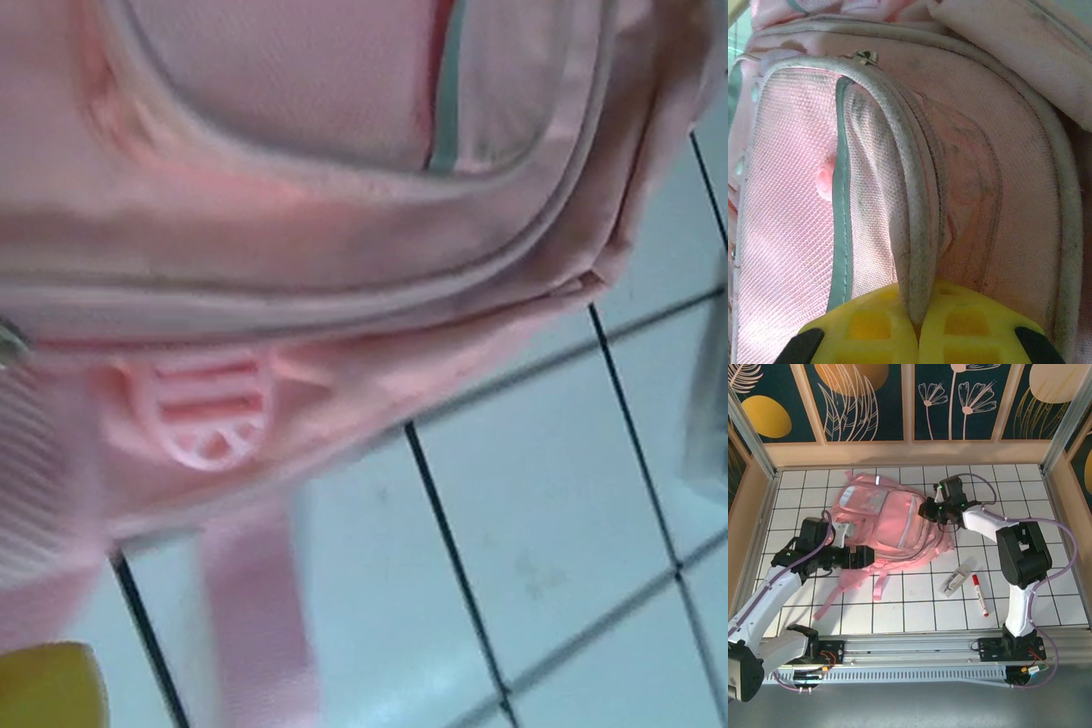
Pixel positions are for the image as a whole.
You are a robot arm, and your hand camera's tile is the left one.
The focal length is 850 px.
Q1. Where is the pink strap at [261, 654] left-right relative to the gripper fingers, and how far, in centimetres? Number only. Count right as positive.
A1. -5.9

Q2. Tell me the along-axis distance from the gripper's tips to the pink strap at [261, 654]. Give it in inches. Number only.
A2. 4.4

